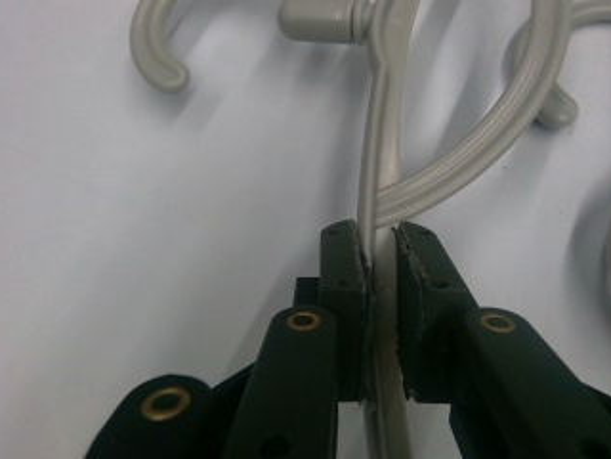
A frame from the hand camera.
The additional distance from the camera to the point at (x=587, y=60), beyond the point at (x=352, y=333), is 5.5 centimeters.
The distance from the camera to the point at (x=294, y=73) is 15.1 centimeters.
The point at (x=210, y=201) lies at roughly 14.0 centimeters from the camera.
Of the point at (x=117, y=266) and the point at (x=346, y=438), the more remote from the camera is the point at (x=117, y=266).
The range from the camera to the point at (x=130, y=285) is 13.5 centimeters.
